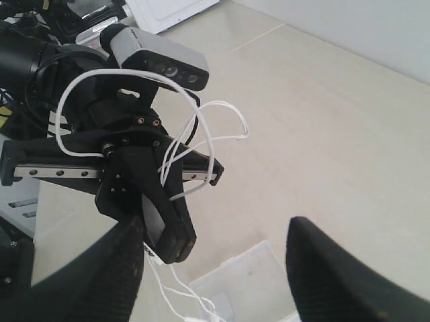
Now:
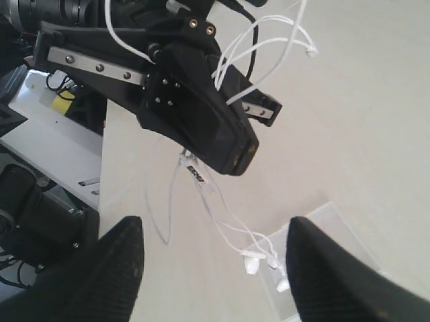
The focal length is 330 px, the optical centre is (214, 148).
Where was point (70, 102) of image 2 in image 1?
[6, 118]
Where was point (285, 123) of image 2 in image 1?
[229, 161]
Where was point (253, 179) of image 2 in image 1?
[197, 214]
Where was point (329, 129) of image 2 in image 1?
[267, 170]
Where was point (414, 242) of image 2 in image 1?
hidden
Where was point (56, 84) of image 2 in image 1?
out of view
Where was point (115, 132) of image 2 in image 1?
hidden
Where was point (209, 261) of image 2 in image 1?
[150, 297]
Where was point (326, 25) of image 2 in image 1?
[268, 71]
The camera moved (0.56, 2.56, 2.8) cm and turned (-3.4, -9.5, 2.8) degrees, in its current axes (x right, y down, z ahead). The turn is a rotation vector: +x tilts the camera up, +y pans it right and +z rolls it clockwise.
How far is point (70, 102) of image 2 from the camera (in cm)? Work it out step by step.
Match in image 1: (6, 118)
Lens distortion: small
Corrected for the turn = (6, 118) rotated by (3.4, 9.5, -2.8) degrees = (73, 110)
Disparity in y = 110 − 102 = 8 px, too small to triangulate
Estimated depth ≈ 135.6 cm
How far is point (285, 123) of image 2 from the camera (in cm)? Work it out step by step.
Match in image 1: (229, 161)
Lens distortion: small
Corrected for the turn = (229, 161) rotated by (3.4, 9.5, -2.8) degrees = (285, 139)
Disparity in y = 139 − 123 = 16 px
Pixels from centre = 139 − 148 = -9 px
Depth = (focal length × move down − pixels from centre × move ahead) ÷ disparity = (330 × 2.56 − (-9) × 2.8) ÷ 16 = (844.8 − (-25.2)) ÷ 16 = 870 ÷ 16 = 54.4 cm
